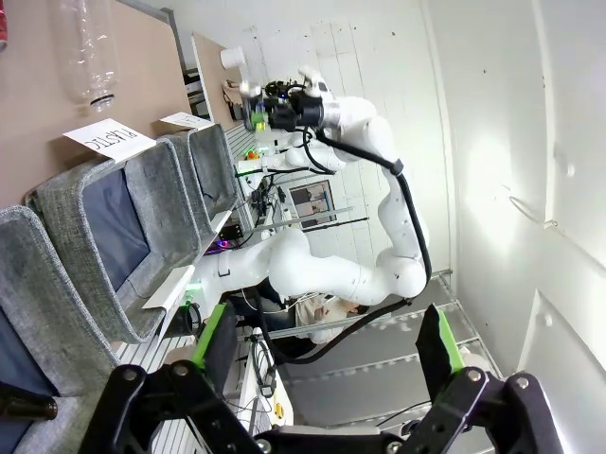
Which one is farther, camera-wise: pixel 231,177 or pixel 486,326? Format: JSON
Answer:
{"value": "pixel 486,326"}
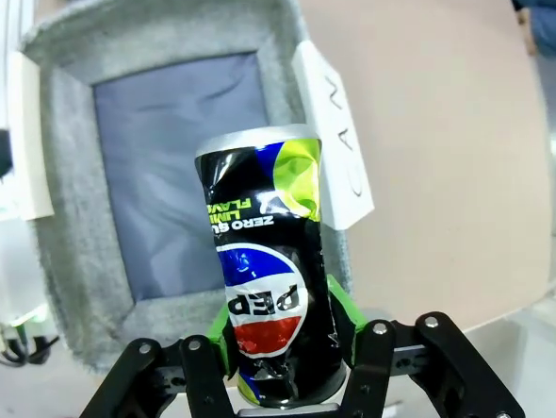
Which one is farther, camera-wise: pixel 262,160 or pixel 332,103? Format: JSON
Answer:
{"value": "pixel 332,103"}
